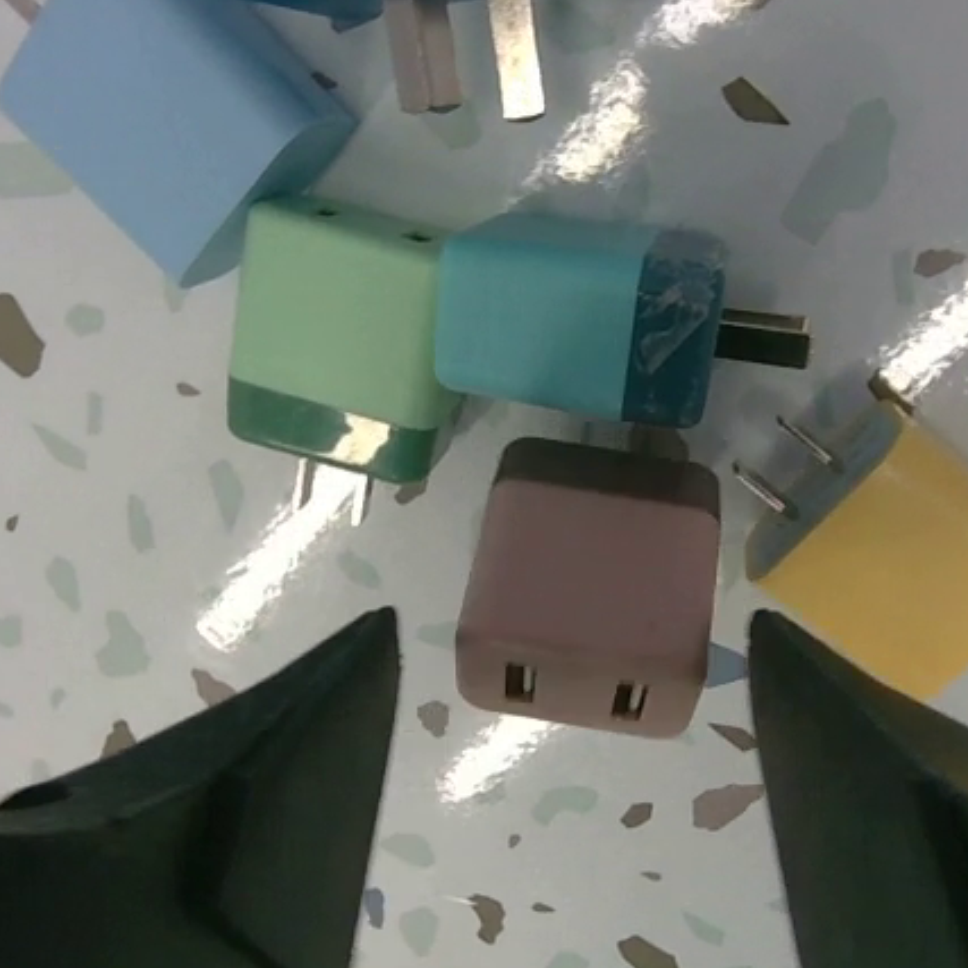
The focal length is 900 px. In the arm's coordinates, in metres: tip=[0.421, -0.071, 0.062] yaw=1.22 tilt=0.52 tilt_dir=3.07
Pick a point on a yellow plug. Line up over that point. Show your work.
Yellow plug: pixel (907, 563)
Going straight down, the gripper lands at: (571, 633)
Error right in the picture ~ 0.057 m
Error up in the picture ~ 0.006 m
Picture right, in the arm's axes = (cos(yaw), sin(yaw)) = (cos(1.22), sin(1.22)) = (0.344, 0.939)
Picture up, in the arm's axes = (-sin(yaw), cos(yaw)) = (-0.939, 0.344)
Move = error right * picture right + error up * picture up = 0.057 * (0.344, 0.939) + 0.006 * (-0.939, 0.344) = (0.014, 0.056) m
Goal = tip + move = (0.421, -0.071) + (0.014, 0.056) = (0.435, -0.015) m
Distance to move = sqrt(0.014**2 + 0.056**2) = 0.058 m
Lined up before the move (within 0.02 m)? 0.058 >= 0.02, so no
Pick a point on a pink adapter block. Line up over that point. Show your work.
Pink adapter block: pixel (586, 624)
Going straight down, the gripper lands at: (571, 633)
Error right in the picture ~ 0.004 m
Error up in the picture ~ 0.007 m
Picture right, in the arm's axes = (cos(yaw), sin(yaw)) = (cos(1.22), sin(1.22)) = (0.344, 0.939)
Picture up, in the arm's axes = (-sin(yaw), cos(yaw)) = (-0.939, 0.344)
Move = error right * picture right + error up * picture up = 0.004 * (0.344, 0.939) + 0.007 * (-0.939, 0.344) = (-0.005, 0.006) m
Goal = tip + move = (0.421, -0.071) + (-0.005, 0.006) = (0.416, -0.065) m
Distance to move = sqrt((-0.005)**2 + 0.006**2) = 0.008 m
Lined up before the move (within 0.02 m)? 0.008 < 0.02, so yes
